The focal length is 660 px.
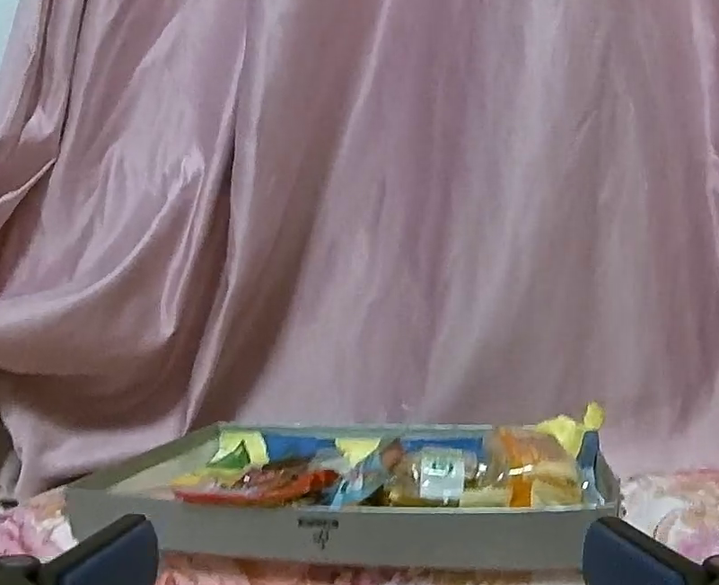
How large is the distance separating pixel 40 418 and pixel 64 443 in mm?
34

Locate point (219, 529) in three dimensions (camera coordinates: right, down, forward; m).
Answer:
(-0.085, 0.140, 0.373)

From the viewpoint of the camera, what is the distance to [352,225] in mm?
771

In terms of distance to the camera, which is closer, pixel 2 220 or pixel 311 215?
pixel 2 220

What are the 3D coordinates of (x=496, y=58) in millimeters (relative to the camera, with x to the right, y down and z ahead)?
(147, -256, 681)

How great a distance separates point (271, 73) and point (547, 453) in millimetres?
478

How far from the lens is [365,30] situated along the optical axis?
0.774 metres

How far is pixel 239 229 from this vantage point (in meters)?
0.662

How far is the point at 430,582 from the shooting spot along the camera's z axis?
361 millimetres

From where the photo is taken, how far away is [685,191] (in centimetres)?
69.7

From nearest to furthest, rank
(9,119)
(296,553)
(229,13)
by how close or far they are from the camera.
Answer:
(296,553)
(9,119)
(229,13)

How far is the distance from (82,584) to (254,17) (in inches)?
27.06

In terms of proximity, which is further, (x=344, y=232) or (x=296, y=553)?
(x=344, y=232)

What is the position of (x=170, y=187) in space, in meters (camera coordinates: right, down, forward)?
(-0.205, -0.117, 0.698)

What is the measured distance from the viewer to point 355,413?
72.5 centimetres

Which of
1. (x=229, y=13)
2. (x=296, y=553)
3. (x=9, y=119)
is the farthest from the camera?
(x=229, y=13)

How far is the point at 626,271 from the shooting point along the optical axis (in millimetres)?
683

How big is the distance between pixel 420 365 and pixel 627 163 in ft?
1.039

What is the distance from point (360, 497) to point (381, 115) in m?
0.513

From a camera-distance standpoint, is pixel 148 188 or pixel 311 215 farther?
pixel 311 215

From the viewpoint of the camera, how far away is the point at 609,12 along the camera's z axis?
65.3 cm

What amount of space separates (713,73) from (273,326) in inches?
24.60

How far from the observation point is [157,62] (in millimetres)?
745
